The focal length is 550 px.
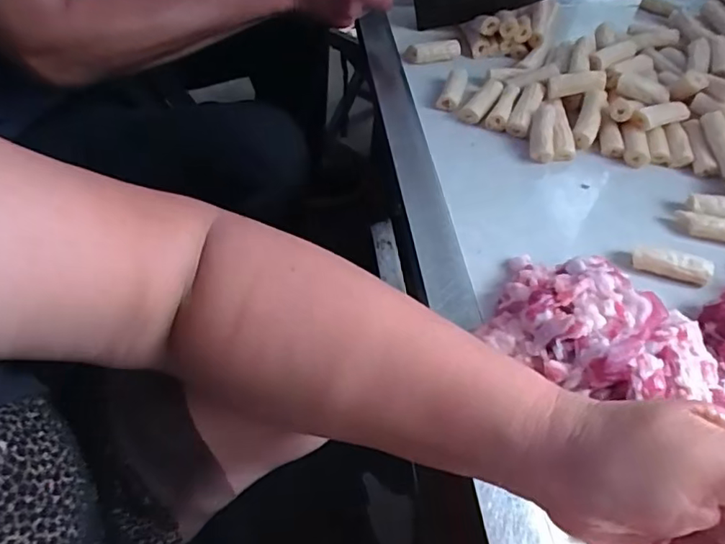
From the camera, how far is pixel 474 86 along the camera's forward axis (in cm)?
57.6

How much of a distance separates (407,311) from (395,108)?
35.7 centimetres

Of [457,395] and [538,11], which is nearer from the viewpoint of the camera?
[457,395]

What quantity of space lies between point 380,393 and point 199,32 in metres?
0.433

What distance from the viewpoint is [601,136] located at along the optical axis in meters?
0.525

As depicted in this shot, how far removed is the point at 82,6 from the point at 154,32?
2.50 inches

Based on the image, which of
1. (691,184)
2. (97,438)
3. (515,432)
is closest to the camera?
(515,432)

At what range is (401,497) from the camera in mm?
825

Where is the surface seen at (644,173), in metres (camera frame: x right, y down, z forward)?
(0.271, -0.096, 0.511)

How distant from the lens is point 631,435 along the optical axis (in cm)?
21.8

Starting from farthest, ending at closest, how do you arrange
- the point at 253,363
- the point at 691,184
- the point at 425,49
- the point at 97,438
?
1. the point at 425,49
2. the point at 691,184
3. the point at 97,438
4. the point at 253,363

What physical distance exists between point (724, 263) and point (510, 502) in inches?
11.42

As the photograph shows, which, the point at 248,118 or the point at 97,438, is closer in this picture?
the point at 97,438

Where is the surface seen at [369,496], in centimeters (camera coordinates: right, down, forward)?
(1.2, 32.3, 84.0)

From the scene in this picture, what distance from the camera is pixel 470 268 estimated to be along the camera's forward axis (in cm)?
43.9

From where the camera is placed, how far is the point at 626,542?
0.813ft

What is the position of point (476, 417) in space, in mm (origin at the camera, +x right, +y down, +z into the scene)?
(51, 63, 247)

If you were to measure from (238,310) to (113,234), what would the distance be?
68 mm

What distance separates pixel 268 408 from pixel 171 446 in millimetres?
106

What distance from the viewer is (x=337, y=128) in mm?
1236

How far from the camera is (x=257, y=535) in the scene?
84.2 centimetres

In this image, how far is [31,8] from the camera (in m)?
0.466

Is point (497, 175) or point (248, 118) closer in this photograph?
point (497, 175)
